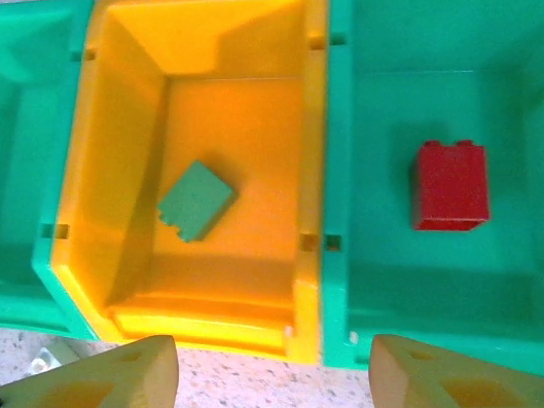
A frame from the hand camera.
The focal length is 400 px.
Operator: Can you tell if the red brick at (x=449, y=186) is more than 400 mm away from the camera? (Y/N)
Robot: N.
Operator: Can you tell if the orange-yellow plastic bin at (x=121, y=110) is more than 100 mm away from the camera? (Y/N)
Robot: Y.
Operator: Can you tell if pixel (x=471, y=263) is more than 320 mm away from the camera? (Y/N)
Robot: N.
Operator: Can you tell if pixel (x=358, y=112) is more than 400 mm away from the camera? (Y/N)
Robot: N.
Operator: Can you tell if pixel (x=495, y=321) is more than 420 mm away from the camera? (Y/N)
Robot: N.
